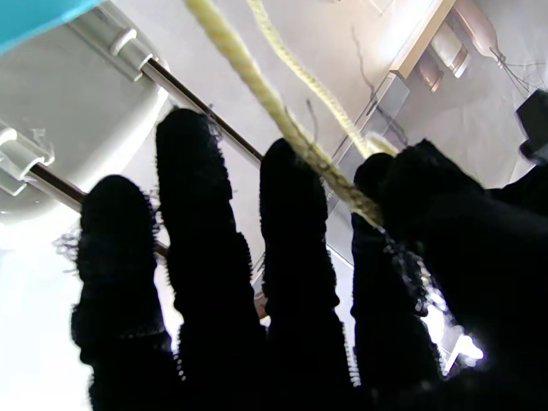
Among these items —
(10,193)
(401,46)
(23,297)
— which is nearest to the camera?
(10,193)

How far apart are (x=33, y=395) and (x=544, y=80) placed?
4.007 feet

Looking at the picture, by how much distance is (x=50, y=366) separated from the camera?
0.47m

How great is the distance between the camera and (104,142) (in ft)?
0.74

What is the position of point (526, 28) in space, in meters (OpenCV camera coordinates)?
(0.603, -0.423, 0.796)

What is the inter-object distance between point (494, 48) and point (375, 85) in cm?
35.7

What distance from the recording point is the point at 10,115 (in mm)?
198

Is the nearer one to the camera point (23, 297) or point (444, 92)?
point (23, 297)

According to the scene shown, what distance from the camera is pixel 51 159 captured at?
0.667 feet

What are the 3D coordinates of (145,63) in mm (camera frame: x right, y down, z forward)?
(-89, -99, 237)

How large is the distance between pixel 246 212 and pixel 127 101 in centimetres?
33.9

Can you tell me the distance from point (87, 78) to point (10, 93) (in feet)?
0.14

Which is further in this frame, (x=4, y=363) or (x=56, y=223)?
(x=4, y=363)

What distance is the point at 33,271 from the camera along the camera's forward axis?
448 millimetres

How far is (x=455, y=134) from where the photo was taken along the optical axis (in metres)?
0.72

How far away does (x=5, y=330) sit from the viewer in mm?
443

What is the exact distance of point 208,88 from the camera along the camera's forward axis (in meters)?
0.53

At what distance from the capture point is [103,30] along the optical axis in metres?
0.23

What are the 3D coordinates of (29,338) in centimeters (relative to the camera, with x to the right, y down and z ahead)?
(-32.7, 17.8, 45.5)

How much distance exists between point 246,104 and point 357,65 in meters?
0.22

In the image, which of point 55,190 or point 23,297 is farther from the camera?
point 23,297

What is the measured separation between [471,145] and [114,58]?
2.451 ft

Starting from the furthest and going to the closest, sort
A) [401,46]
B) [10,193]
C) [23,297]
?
[401,46] → [23,297] → [10,193]
